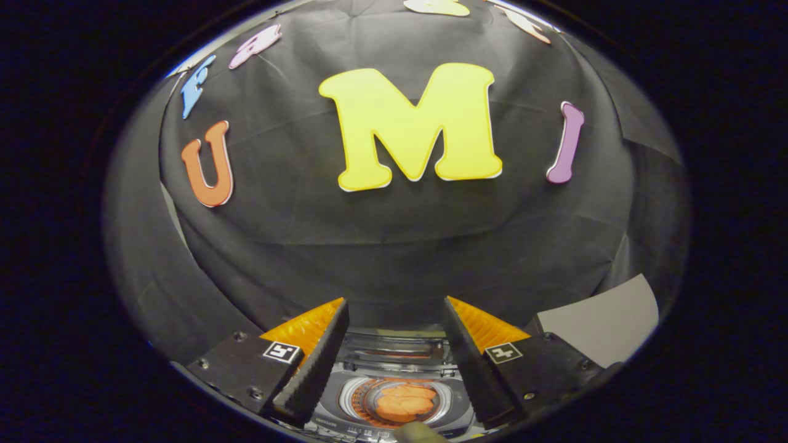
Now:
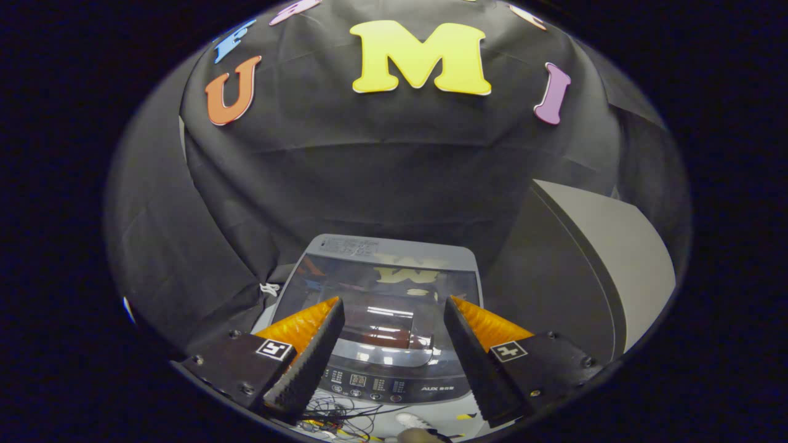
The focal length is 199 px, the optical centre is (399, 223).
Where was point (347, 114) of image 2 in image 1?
[338, 210]
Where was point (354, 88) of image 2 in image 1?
[341, 186]
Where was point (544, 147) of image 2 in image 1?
[554, 210]
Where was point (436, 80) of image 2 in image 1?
[437, 166]
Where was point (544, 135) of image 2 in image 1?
[554, 196]
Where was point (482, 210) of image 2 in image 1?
[490, 283]
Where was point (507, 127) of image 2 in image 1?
[517, 203]
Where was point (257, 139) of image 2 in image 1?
[249, 229]
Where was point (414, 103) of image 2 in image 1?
[413, 194]
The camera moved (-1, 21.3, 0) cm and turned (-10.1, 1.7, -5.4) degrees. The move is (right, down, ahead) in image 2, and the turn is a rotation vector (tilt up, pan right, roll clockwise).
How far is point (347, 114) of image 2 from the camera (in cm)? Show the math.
Match in image 1: (338, 210)
Lens distortion: too large to triangulate
Estimated depth ~ 44.9 cm
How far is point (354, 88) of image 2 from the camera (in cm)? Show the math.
Match in image 1: (341, 186)
Lens distortion: too large to triangulate
Estimated depth ~ 39.3 cm
